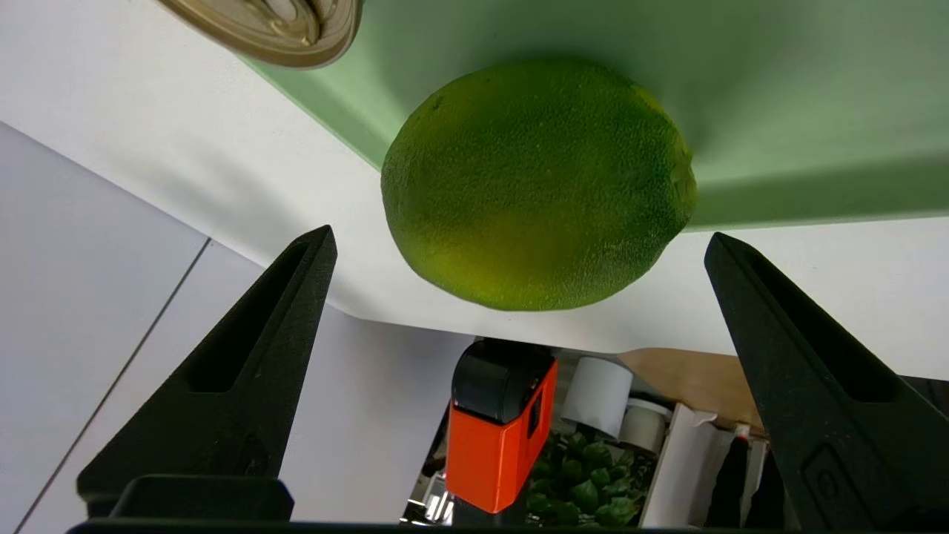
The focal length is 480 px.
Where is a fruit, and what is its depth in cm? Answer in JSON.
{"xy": [537, 182], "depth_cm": 9.8}
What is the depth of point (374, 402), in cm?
66.6
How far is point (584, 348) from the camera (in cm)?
35.4
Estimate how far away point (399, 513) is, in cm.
68.5
